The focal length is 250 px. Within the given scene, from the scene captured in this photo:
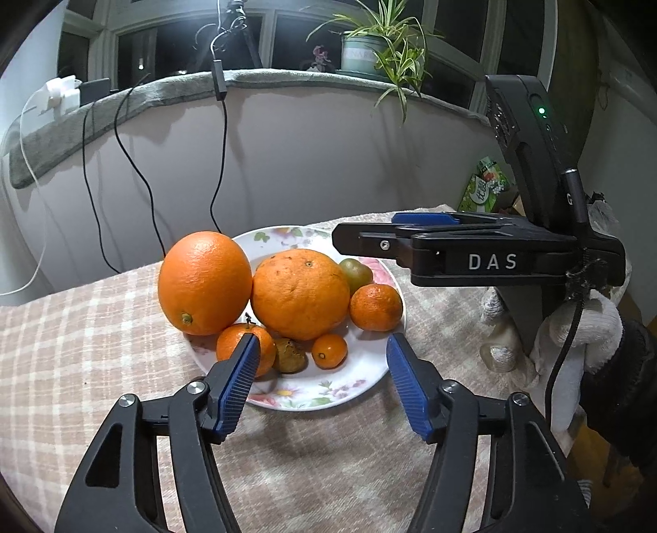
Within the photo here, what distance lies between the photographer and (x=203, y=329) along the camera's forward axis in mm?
136

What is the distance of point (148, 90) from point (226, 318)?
0.352 m

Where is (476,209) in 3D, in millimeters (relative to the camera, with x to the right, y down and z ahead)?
(502, -206, 700)

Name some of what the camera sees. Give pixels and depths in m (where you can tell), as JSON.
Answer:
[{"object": "white floral plate", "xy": [311, 394], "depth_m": 0.145}, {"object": "tiny orange fruit", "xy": [329, 349], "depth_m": 0.167}, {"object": "potted plant", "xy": [369, 49]}, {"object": "tangerine", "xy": [375, 301], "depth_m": 0.166}, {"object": "green packet", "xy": [484, 189], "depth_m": 0.649}]

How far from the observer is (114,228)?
335mm

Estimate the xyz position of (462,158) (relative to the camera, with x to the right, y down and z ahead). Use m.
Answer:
(0.413, -0.341, 0.614)

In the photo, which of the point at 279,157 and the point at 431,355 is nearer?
the point at 431,355

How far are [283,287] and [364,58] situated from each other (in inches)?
20.18

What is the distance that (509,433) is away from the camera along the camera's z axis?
0.046 metres

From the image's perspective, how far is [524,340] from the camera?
116mm

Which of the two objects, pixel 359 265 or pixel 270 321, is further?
pixel 359 265

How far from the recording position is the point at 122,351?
161 millimetres

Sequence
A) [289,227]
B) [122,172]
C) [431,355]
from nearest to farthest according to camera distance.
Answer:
[431,355] → [289,227] → [122,172]

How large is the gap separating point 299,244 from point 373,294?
4.30 inches

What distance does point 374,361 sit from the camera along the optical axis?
166 mm

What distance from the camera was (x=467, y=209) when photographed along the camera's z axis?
2.406 ft

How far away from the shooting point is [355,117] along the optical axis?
41.3 cm

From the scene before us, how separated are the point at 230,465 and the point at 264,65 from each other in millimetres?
1246
